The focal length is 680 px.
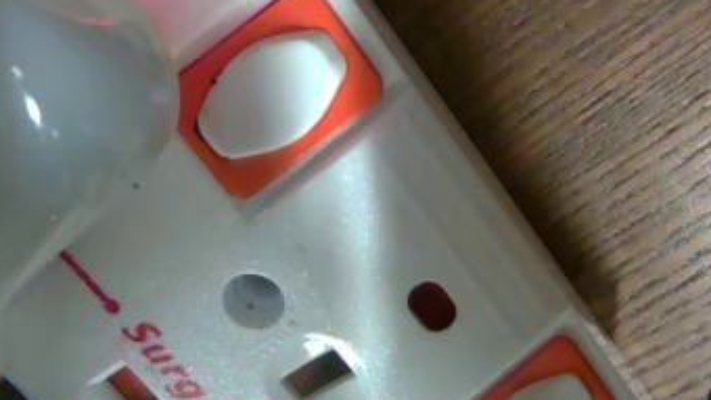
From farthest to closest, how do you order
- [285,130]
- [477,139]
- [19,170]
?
[477,139], [285,130], [19,170]

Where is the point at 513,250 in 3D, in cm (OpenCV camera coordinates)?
(2.0, 0.6, 8.4)

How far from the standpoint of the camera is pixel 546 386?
0.288ft

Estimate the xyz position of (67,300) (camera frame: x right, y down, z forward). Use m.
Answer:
(-0.035, 0.012, 0.085)

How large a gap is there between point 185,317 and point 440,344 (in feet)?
0.103

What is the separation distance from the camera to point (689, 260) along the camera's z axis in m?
0.104

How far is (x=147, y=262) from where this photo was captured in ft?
0.268

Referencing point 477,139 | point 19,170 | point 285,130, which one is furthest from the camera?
point 477,139

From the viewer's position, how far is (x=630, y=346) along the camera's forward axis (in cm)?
11.1

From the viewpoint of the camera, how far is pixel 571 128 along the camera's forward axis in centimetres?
9.7

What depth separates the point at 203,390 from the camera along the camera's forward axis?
0.088 metres

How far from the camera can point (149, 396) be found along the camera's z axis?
3.59 inches

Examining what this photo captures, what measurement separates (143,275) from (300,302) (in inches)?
0.75

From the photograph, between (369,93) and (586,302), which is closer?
(369,93)

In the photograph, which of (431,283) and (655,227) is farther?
(655,227)

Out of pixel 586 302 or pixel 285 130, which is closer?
pixel 285 130

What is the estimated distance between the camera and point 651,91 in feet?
0.310

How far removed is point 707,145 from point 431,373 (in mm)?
53

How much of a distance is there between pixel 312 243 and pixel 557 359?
0.035 metres

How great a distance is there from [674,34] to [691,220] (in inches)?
1.13

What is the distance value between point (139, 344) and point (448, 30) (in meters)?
0.058

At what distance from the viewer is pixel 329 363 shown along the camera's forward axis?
0.281 ft

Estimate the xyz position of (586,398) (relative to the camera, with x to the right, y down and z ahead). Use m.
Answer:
(0.030, 0.026, 0.089)
